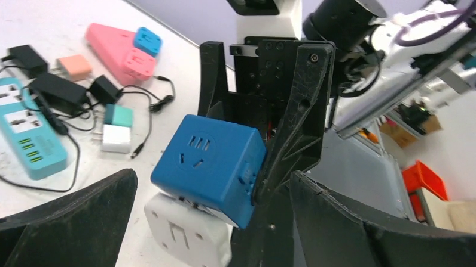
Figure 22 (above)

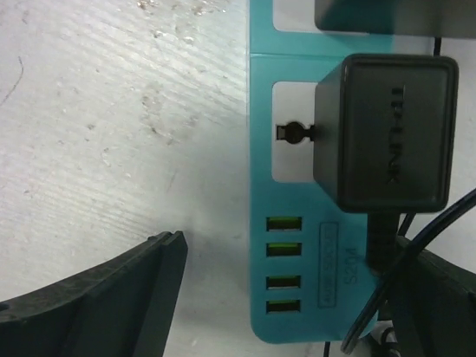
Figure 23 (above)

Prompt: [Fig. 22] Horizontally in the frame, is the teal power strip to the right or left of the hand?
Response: left

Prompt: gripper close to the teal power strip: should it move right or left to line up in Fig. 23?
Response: right

